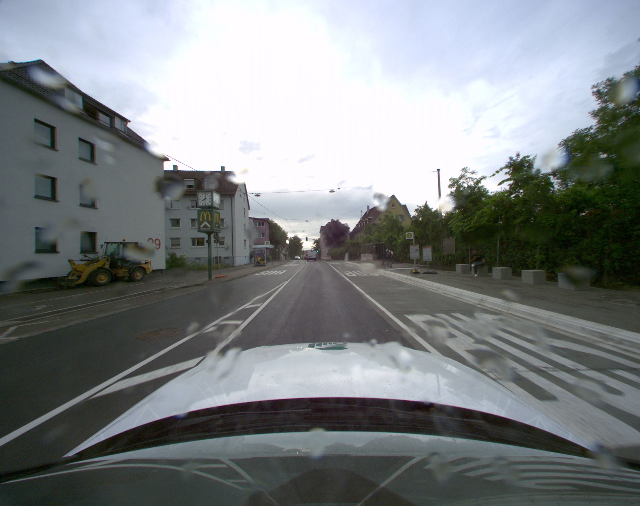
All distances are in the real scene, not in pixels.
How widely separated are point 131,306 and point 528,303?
38.6 feet

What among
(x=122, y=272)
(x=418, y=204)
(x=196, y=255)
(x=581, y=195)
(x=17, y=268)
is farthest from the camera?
(x=196, y=255)

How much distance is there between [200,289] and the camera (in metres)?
11.7

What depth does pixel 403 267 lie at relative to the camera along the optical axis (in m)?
19.8

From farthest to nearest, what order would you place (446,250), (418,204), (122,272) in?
(418,204)
(446,250)
(122,272)

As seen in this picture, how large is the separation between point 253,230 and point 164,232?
37.9 m

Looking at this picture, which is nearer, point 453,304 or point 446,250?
point 453,304

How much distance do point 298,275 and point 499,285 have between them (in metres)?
11.6

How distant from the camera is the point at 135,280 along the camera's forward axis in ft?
50.8

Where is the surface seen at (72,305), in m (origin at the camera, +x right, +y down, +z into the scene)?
(-9.11, 1.94, 8.66)

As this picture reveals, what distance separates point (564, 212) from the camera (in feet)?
31.9

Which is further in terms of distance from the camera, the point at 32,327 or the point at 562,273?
the point at 562,273

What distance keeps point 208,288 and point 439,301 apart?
10.1 m

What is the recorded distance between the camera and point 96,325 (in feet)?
19.1

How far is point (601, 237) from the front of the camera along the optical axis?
8.30m

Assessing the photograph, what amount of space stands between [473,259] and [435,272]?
7.17 ft

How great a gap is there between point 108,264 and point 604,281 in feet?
75.7

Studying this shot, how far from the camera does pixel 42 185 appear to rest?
12928 mm

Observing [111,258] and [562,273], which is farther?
[111,258]

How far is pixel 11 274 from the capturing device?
1144 centimetres

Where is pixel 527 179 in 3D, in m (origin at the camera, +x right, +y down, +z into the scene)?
(9.09, -3.17, 10.72)

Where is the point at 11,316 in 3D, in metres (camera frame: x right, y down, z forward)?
(-9.44, 1.92, 7.22)

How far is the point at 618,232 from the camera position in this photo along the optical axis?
25.4 feet
